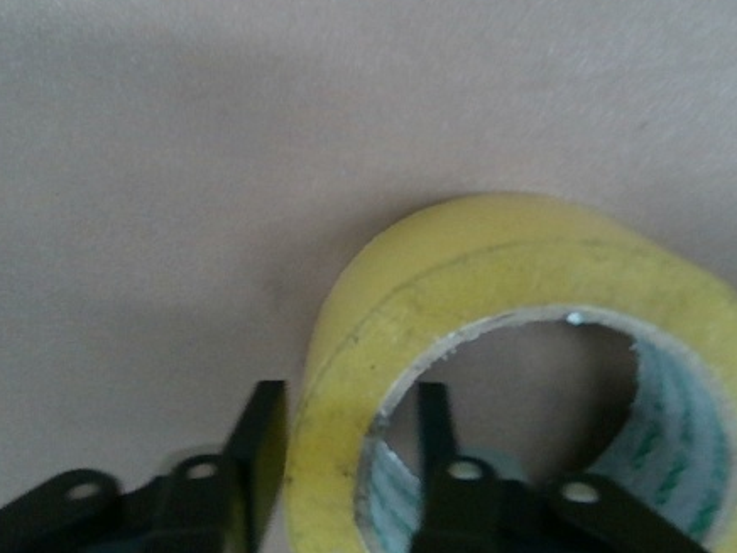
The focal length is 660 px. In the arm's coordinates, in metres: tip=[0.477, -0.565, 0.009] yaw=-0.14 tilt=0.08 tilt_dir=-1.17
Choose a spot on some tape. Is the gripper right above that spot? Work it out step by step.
Tape: pixel (714, 445)
Spot straight below the gripper: (349, 446)
Error right in the picture ~ 0.082 m
Error up in the picture ~ 0.007 m
Picture right, in the arm's axes = (cos(yaw), sin(yaw)) = (cos(-0.14), sin(-0.14)) = (0.990, -0.140)
Picture up, in the arm's axes = (-sin(yaw), cos(yaw)) = (0.140, 0.990)
Move = error right * picture right + error up * picture up = 0.082 * (0.990, -0.140) + 0.007 * (0.140, 0.990) = (0.082, -0.005) m
Target = tip + move = (0.477, -0.565) + (0.082, -0.005) = (0.559, -0.570) m
Length of the move = sqrt(0.082**2 + (-0.005)**2) = 0.082 m
Lined up (within 0.02 m)? 0.082 >= 0.02, so no
